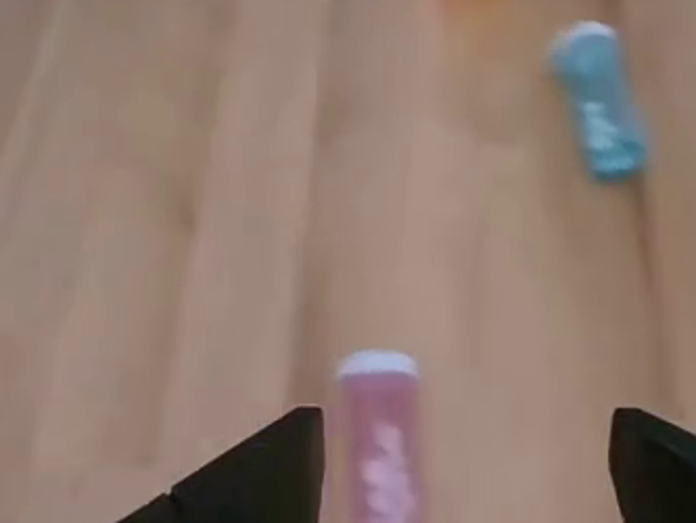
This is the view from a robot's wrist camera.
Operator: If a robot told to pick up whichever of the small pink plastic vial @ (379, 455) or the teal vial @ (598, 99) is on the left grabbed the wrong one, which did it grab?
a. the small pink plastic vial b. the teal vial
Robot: b
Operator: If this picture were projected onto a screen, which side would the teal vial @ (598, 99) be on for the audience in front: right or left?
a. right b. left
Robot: a
